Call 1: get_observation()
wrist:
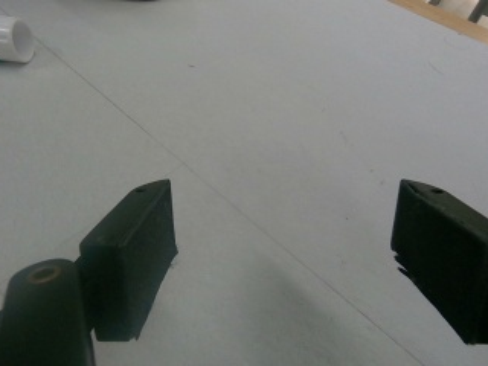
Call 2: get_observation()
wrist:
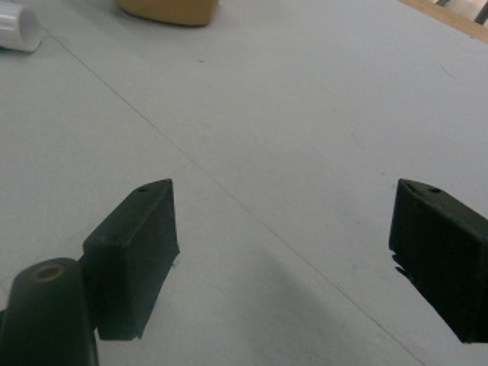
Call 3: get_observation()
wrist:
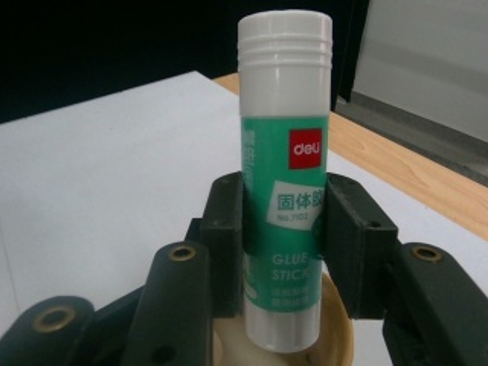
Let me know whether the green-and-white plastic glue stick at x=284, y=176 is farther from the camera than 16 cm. No
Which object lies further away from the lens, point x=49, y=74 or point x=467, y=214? Point x=49, y=74
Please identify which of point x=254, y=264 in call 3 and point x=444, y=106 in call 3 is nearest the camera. Point x=254, y=264 in call 3
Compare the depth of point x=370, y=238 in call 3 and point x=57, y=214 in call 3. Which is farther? Point x=57, y=214 in call 3
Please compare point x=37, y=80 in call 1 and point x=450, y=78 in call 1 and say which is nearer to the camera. Point x=37, y=80 in call 1
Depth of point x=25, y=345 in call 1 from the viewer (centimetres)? 4.9 cm
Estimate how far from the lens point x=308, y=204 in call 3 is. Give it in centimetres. 9.4 cm
